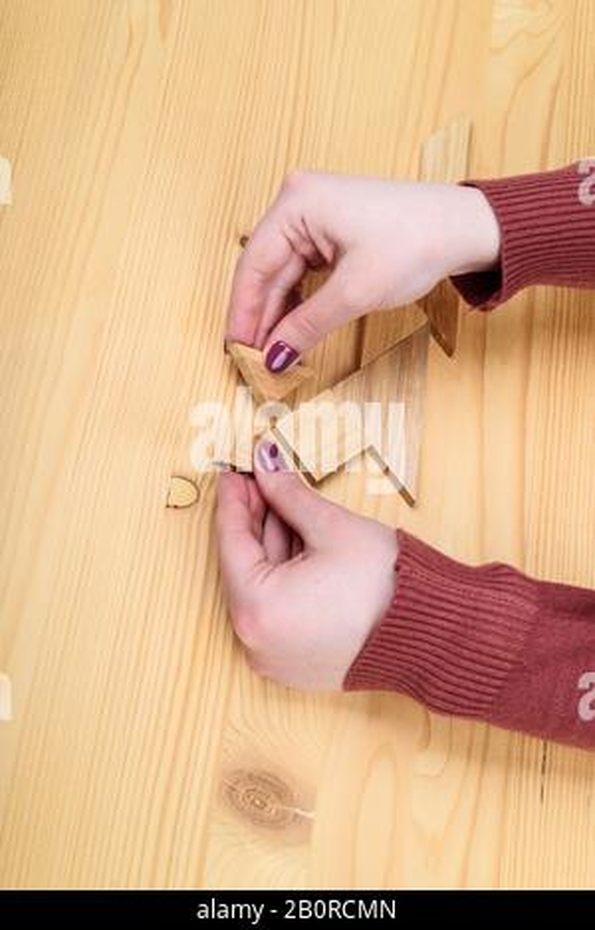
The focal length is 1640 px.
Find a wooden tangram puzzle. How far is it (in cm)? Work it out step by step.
Pixel: (377, 361)
Edge pixels: (318, 480), (469, 123)
Size in the image = sqrt((469 - 318)**2 + (480 - 123)**2) = 388 px
Physical size ~ 21.9 cm
Distance from the camera = focal length * physical size / size in the image = 1640 * 21.9 / 388 = 92.6 cm
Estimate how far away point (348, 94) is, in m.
0.99
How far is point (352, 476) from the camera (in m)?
0.91
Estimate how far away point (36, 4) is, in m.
1.01
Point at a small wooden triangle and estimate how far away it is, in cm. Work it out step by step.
Pixel: (264, 375)
Edge pixels: (231, 355), (296, 387)
Size in the image = sqrt((296 - 231)**2 + (387 - 355)**2) = 72 px
Physical size ~ 4.0 cm
Distance from the camera = focal length * physical size / size in the image = 1640 * 4.0 / 72 = 91.1 cm
